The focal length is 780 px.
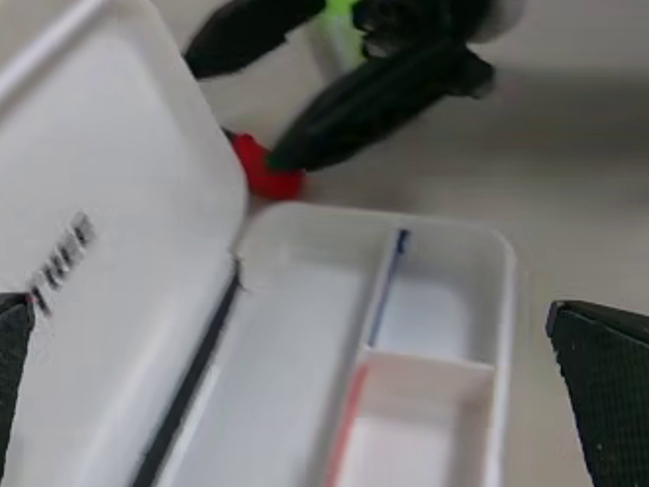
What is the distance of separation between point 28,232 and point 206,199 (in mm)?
85

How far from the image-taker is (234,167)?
286mm

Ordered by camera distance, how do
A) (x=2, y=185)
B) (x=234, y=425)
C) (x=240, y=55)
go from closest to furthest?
(x=2, y=185), (x=234, y=425), (x=240, y=55)

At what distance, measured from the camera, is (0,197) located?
0.187m

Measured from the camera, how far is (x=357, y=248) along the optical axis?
0.283m

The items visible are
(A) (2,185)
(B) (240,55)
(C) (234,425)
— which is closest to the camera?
(A) (2,185)

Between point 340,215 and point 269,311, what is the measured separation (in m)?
0.052

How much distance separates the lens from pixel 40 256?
0.643 ft

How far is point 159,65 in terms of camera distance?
0.246 m

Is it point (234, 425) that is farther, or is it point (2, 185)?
point (234, 425)

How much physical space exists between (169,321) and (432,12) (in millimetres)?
136

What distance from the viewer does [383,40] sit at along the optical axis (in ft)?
0.932

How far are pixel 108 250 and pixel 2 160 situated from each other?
1.71 inches

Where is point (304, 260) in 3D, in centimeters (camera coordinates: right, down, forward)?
(-0.8, 0.6, 28.0)

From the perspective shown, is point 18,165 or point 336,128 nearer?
point 18,165

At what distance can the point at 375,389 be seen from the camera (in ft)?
0.779

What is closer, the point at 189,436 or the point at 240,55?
the point at 189,436

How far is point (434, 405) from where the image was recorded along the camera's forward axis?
0.764 feet

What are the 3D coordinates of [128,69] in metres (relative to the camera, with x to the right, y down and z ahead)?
(-0.060, -0.053, 0.234)

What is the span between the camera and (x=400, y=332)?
25.4 centimetres

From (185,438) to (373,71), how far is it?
140 millimetres

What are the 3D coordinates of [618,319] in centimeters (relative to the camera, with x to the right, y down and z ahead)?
(3.4, 0.9, 9.3)

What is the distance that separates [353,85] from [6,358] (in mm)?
203
